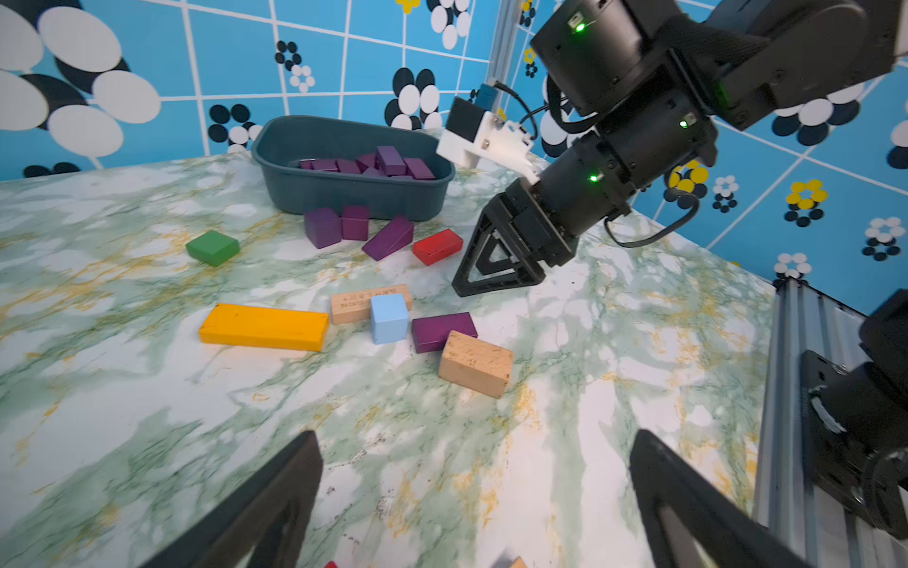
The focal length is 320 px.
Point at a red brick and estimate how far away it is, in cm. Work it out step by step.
Pixel: (436, 246)
Opposite edges: (416, 257), (460, 236)
Span in the image = √((460 − 416)² + (257 − 236)²) = 49 px
True span ≈ 6.5 cm
Depth = focal length × true span ÷ span in the image = 320 × 6.5 ÷ 49 = 42.4 cm
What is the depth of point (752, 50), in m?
0.163
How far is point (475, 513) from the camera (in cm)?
21.7
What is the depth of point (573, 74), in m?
0.198
